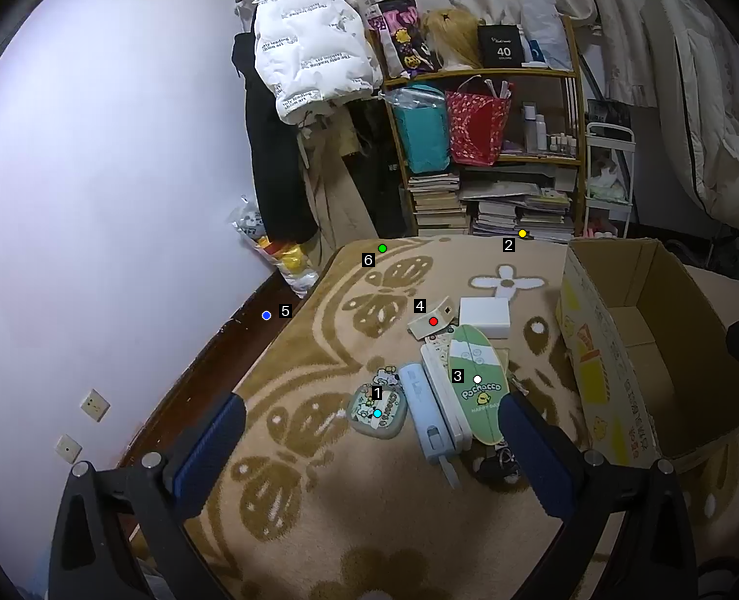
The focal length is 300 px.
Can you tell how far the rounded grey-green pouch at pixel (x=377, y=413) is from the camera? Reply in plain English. Looks like 28.2 centimeters.
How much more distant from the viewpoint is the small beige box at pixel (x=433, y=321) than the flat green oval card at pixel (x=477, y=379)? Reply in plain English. 6.0 centimeters, approximately.
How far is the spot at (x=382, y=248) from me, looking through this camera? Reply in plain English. About 60.4 centimeters from the camera.
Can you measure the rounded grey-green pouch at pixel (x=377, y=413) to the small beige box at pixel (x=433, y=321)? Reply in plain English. About 12.2 centimeters.
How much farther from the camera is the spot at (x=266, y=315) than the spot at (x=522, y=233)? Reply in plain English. The spot at (x=266, y=315) is 23.5 centimeters farther back.
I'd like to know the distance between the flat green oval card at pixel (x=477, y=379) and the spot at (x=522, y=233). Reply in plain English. Roughly 98.3 centimeters in a straight line.
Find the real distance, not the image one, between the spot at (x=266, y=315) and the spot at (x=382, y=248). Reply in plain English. Just about 86.1 centimeters.
